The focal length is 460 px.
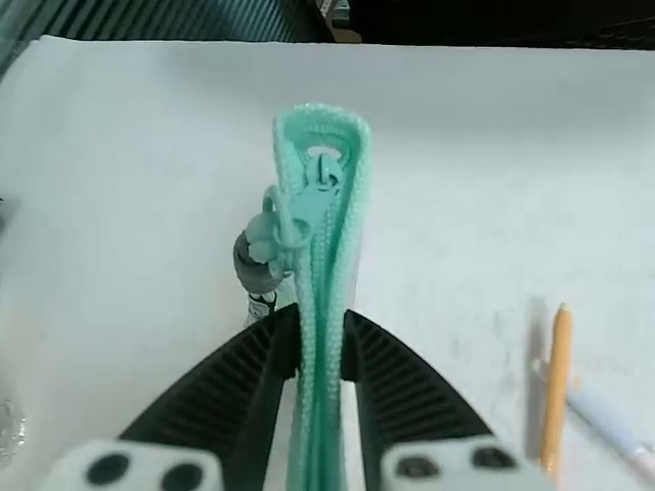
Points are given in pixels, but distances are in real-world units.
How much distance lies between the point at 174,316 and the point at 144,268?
60mm

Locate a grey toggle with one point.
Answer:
(253, 262)

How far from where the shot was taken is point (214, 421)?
8.6cm

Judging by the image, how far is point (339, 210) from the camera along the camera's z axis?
0.463 ft

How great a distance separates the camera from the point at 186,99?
48.3 centimetres

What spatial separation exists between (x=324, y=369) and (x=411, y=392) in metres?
0.035

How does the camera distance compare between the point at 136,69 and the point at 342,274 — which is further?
the point at 136,69

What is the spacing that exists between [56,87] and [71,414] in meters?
0.384

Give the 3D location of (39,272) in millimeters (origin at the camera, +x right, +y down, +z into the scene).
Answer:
(-290, 26, 451)

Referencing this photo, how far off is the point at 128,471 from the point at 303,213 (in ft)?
0.273

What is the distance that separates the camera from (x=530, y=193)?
35.4 cm

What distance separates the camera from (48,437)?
383 millimetres

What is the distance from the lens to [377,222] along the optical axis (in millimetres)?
378

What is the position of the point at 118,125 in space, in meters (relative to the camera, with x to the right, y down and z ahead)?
(-0.235, -0.130, 0.497)

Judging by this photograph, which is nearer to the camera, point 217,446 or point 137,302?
point 217,446

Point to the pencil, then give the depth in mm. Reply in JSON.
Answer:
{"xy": [555, 380], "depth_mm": 297}

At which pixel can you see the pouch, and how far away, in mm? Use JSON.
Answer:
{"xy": [319, 247], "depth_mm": 137}

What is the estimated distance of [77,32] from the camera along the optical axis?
64.4cm

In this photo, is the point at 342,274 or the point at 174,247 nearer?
the point at 342,274

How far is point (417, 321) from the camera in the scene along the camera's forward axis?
343 millimetres
